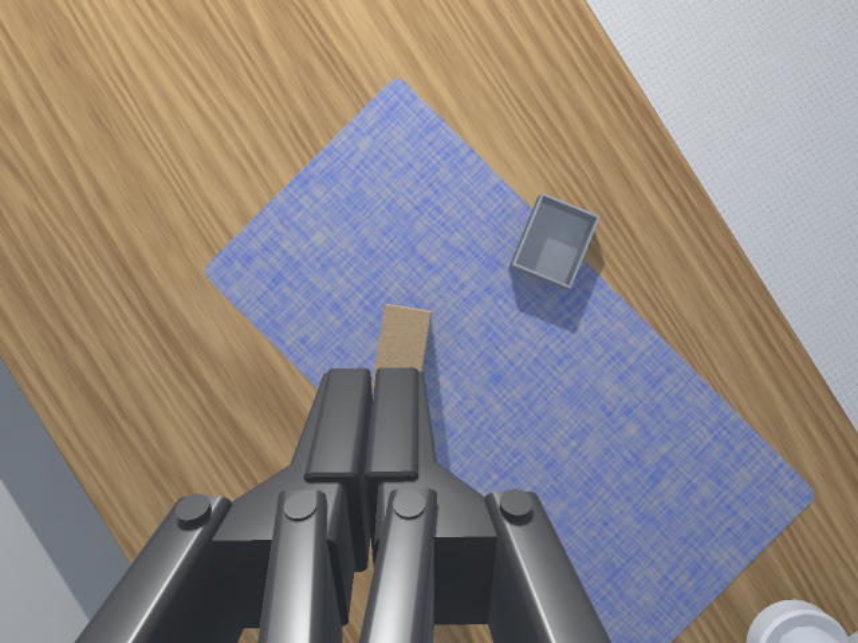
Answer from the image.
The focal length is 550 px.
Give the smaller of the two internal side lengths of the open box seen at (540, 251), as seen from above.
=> 5.3 cm
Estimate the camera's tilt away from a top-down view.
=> 0°
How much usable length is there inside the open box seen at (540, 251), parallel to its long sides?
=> 6.8 cm
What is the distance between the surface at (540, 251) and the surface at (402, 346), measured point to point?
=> 23.9 cm
